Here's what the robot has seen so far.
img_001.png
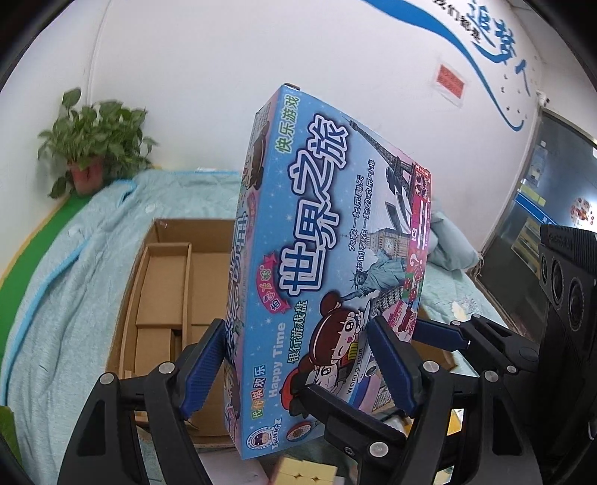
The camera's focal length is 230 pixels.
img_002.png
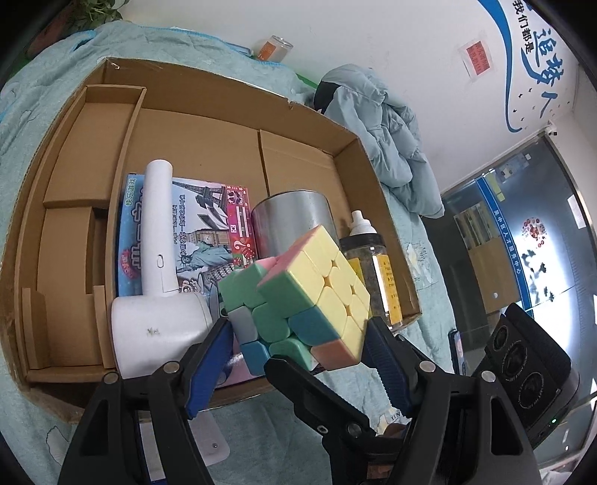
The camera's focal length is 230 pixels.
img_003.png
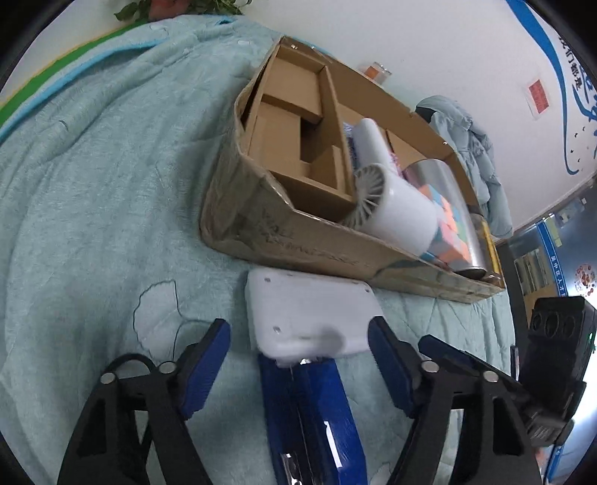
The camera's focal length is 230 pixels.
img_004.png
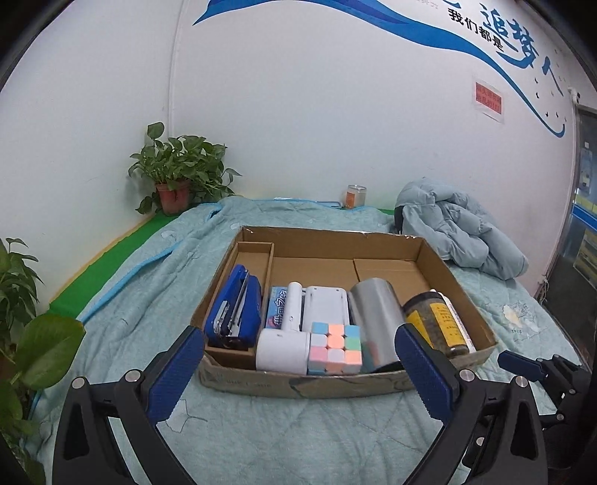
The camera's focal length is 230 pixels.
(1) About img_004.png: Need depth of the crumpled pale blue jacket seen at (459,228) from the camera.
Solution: about 56.4 cm
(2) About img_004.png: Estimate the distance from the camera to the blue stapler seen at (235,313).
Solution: about 26.7 cm
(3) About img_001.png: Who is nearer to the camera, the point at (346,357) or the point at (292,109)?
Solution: the point at (292,109)
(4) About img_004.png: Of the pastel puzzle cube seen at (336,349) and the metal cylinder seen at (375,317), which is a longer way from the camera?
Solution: the metal cylinder
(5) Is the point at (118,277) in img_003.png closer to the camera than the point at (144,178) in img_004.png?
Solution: yes
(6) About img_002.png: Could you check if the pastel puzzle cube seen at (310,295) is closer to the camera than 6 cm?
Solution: no
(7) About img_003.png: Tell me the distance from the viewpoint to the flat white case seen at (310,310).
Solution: about 14.1 cm
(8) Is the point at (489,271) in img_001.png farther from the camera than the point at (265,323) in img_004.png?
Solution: yes
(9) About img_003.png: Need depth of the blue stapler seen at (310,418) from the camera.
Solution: about 11.1 cm
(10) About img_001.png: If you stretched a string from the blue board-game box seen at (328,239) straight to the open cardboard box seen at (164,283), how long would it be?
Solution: about 28.8 cm
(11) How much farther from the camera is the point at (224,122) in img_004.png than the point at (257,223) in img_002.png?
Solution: 65.7 cm
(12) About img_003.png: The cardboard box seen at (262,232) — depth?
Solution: about 13.0 cm
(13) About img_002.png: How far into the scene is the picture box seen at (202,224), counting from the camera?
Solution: about 19.5 cm
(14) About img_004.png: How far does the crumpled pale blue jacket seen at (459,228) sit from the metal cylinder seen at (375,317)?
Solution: about 50.4 cm
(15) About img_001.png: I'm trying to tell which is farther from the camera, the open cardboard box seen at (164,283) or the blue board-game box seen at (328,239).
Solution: the open cardboard box
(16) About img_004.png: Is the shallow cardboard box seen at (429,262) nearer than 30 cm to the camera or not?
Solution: no
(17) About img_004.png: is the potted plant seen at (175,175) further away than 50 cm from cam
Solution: yes
